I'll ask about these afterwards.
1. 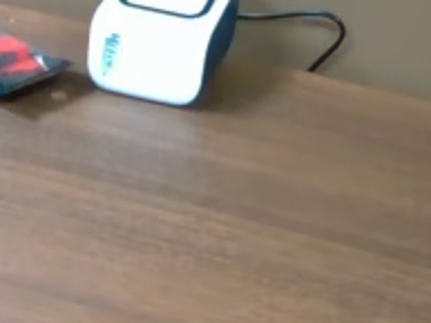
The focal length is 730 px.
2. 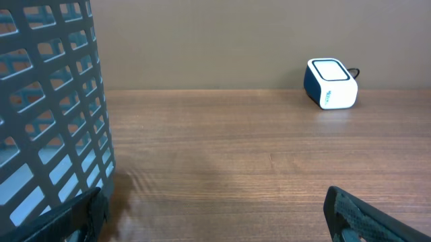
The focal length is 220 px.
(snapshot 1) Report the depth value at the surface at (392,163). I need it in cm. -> The camera's distance to the surface at (392,163) comes out to 51.5cm.
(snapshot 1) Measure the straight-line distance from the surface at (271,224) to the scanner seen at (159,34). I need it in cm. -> The scanner seen at (159,34) lies at a distance from the surface at (271,224) of about 17.9cm.
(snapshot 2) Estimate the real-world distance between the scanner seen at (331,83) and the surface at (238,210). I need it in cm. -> The actual distance between the scanner seen at (331,83) and the surface at (238,210) is close to 37.3cm.
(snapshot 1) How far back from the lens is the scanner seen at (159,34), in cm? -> Looking through the camera, the scanner seen at (159,34) is about 54.2cm away.
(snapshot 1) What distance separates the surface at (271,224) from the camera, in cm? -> The estimated depth of the surface at (271,224) from the camera is 44.5cm.
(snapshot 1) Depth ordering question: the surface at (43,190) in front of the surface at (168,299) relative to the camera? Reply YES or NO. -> NO.
